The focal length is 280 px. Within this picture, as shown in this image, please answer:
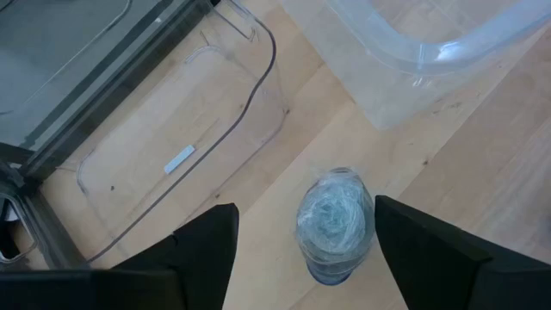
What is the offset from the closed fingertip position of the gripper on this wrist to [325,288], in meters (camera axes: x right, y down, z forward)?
(0.031, 0.092, 0.128)

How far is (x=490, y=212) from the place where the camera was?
0.748 ft

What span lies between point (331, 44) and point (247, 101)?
0.355ft

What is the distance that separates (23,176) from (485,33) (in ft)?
1.388

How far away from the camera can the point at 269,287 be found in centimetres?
24.7

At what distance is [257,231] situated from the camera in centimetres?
26.1

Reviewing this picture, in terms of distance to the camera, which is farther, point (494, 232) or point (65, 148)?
point (65, 148)

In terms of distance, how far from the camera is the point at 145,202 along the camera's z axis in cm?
29.1

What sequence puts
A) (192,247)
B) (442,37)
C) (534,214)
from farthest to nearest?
(442,37) > (534,214) > (192,247)

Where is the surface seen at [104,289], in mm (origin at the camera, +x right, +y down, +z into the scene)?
(-24, 18, 38)

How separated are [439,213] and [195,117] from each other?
0.837 ft

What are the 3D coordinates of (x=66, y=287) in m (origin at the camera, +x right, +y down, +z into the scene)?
(-0.027, 0.017, 0.036)

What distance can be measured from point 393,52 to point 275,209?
0.178 m

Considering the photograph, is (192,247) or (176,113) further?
(176,113)

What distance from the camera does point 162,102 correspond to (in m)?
0.318

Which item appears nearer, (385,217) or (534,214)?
(385,217)

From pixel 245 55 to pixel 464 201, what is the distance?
258 mm

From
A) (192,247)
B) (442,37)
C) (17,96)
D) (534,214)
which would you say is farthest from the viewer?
(17,96)

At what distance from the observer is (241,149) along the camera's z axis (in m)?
0.285

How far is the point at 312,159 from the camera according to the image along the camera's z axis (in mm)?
268

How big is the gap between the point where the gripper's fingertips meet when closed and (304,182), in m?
0.156

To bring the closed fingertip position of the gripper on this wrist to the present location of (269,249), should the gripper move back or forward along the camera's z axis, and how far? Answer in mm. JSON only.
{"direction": "forward", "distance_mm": 146}

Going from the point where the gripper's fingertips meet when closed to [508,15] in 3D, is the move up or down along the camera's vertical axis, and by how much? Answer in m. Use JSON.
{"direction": "up", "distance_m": 0.078}

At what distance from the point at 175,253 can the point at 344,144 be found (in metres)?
0.222

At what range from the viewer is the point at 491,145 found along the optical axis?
9.47 inches

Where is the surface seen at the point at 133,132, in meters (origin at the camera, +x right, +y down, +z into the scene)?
(-0.165, -0.030, 0.316)

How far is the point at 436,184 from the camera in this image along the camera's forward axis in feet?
0.792
